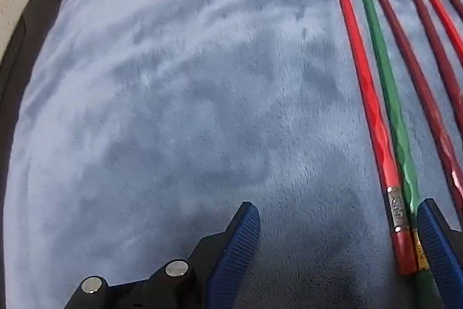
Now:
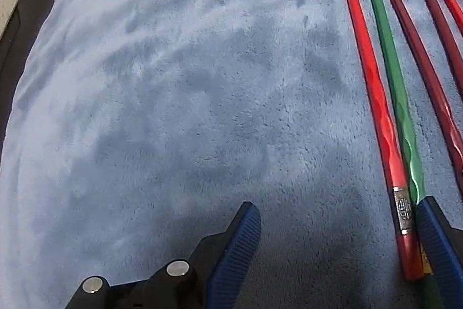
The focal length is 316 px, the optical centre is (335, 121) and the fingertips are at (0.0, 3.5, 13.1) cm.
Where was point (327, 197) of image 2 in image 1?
[325, 197]
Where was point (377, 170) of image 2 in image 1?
[371, 172]
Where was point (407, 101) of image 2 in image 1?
[401, 108]
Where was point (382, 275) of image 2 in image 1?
[377, 270]
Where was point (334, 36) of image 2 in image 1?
[331, 47]
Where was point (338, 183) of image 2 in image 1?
[335, 184]
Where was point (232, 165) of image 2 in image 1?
[237, 169]
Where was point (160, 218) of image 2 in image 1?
[168, 219]
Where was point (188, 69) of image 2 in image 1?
[194, 80]
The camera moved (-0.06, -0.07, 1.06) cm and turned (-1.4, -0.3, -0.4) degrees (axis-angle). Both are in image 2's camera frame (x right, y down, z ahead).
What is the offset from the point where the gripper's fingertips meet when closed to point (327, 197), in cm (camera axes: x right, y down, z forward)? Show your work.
Same point in image 1: (325, 197)
Lens distortion: small
With the camera's turn undone = (325, 197) rotated by (1.4, 0.3, 0.4) degrees = (326, 189)
Shift in y = 189 − 197 = -8 px, too small to triangulate
Depth ≈ 12.7 cm
Right of the camera = (x − centre x) × depth / focal length = (327 − 335) × 12.7 / 316 = -0.3 cm
Down from the camera = (y − centre y) × depth / focal length = (197 − 121) × 12.7 / 316 = 3.1 cm
From the fingertips = (right, down, depth) − fingertips = (-0.3, 3.1, 12.7) − (0.0, 3.5, 13.1) = (-0.3, -0.4, -0.4) cm
Between the fingers? yes
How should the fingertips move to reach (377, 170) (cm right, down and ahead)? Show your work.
Same point in image 1: (371, 172)
Lens distortion: small
With the camera's turn undone = (371, 172) rotated by (1.4, 0.3, 0.4) degrees = (372, 164)
Shift in y = 164 − 170 = -6 px, too small to triangulate
Depth ≈ 13.3 cm
Right of the camera = (x − centre x) × depth / focal length = (377 − 335) × 13.3 / 316 = 1.8 cm
Down from the camera = (y − centre y) × depth / focal length = (170 − 121) × 13.3 / 316 = 2.1 cm
From the fingertips = (right, down, depth) − fingertips = (1.8, 2.1, 13.3) − (0.0, 3.5, 13.1) = (1.8, -1.4, 0.2) cm
Between the fingers? maybe
